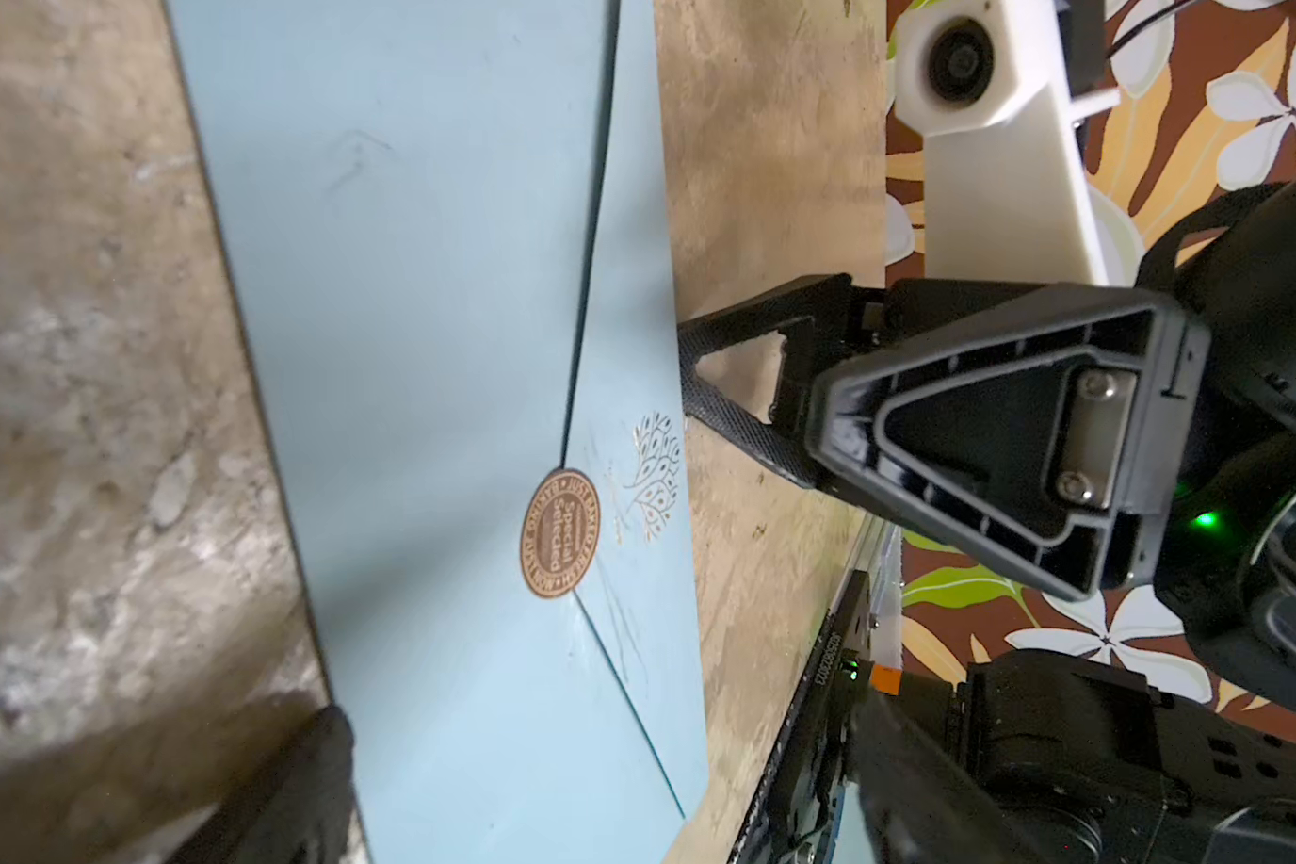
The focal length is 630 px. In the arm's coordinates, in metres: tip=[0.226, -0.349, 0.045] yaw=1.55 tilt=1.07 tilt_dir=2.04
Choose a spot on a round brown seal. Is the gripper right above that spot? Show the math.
Round brown seal: at (559, 533)
Where the gripper would land: (438, 676)
Error right in the picture ≈ 0.036 m
Error up in the picture ≈ 0.017 m
Picture right, in the arm's axes = (cos(yaw), sin(yaw)) = (cos(1.55), sin(1.55)) = (0.021, 1.000)
Picture up, in the arm's axes = (-sin(yaw), cos(yaw)) = (-1.000, 0.021)
Move = error right × picture right + error up × picture up = 0.036 × (0.021, 1.000) + 0.017 × (-1.000, 0.021) = (-0.016, 0.036) m
Target = tip + move = (0.226, -0.349) + (-0.016, 0.036) = (0.210, -0.313) m
Length of the move = √((-0.016)² + 0.036²) = 0.039 m
Lined up (within 0.02 m)? 0.039 ≥ 0.02, so no
